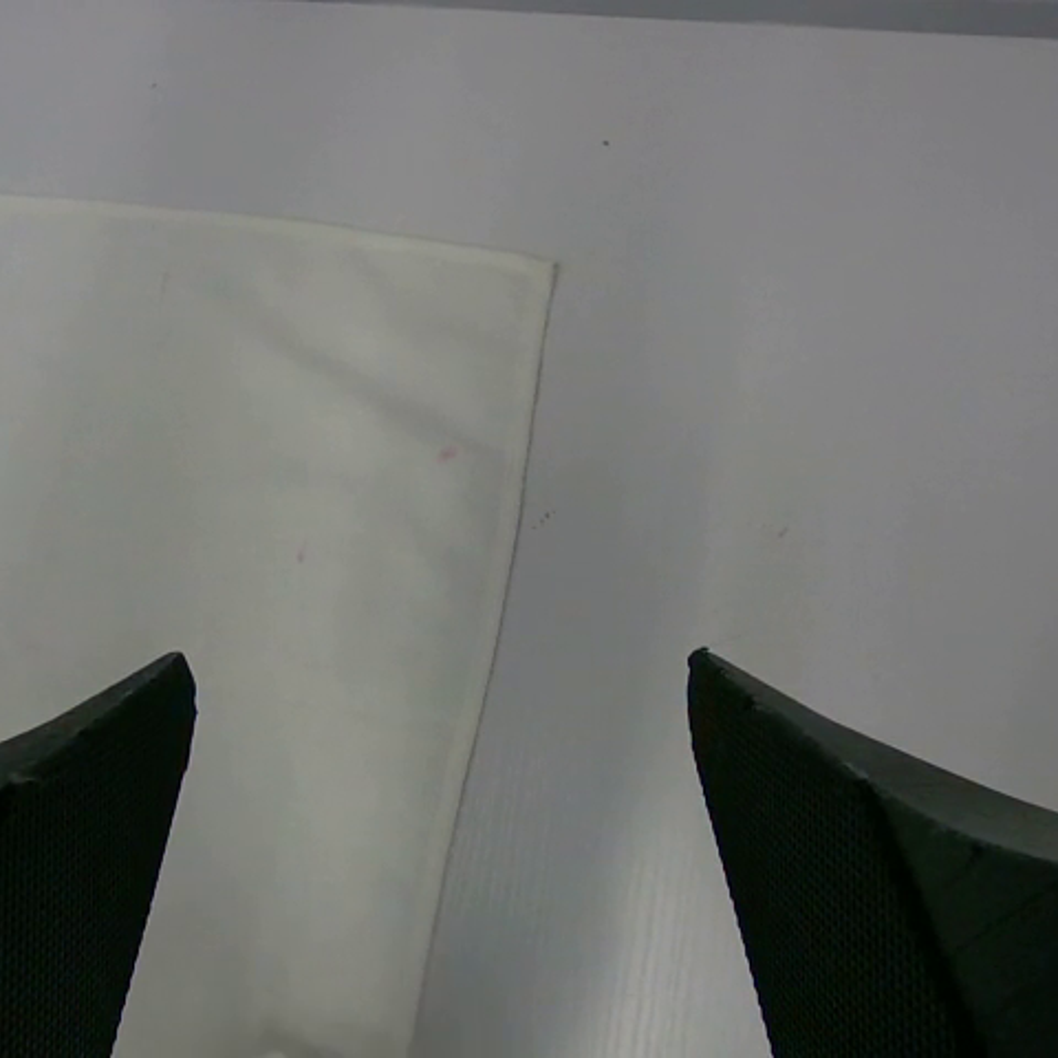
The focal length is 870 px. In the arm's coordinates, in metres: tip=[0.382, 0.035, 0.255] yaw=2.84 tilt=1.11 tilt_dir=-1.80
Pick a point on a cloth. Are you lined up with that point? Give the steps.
Cloth: pixel (65, 441)
Where the gripper would land if lowered straight down: (518, 706)
Error right in the picture: about -0.233 m
Error up in the picture: about 0.136 m
Picture right, in the arm's axes = (cos(yaw), sin(yaw)) = (cos(2.84), sin(2.84)) = (-0.955, 0.297)
Picture up, in the arm's axes = (-sin(yaw), cos(yaw)) = (-0.297, -0.955)
Move = error right * picture right + error up * picture up = -0.233 * (-0.955, 0.297) + 0.136 * (-0.297, -0.955) = (0.182, -0.199) m
Goal = tip + move = (0.382, 0.035) + (0.182, -0.199) = (0.564, -0.164) m
Length of the move = sqrt(0.182^2 + (-0.199)^2) = 0.270 m
Lined up (within 0.02 m)? 0.270 >= 0.02, so no
